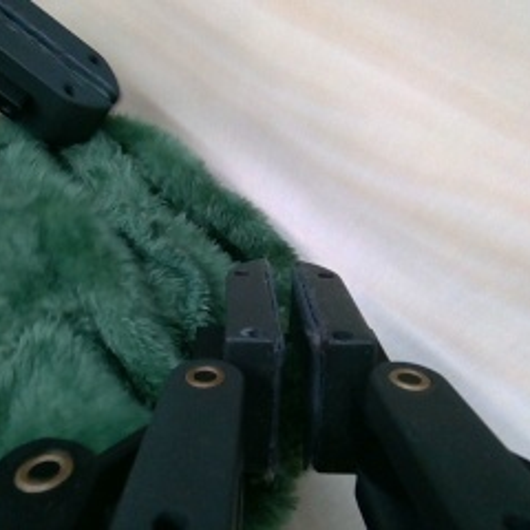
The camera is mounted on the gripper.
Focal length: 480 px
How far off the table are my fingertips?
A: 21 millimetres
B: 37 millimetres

B

